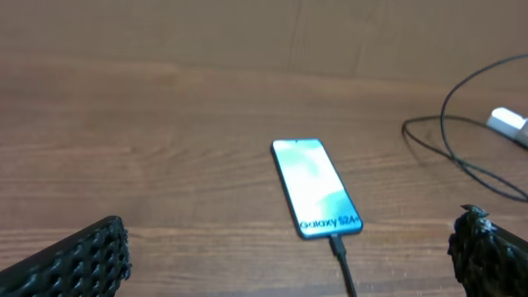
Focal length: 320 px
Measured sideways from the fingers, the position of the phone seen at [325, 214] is 2.0 in to the right.
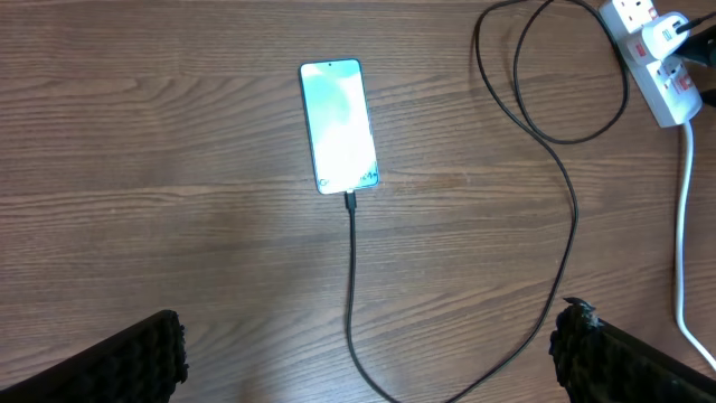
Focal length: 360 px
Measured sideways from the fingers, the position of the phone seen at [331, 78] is 1.3 in to the left.
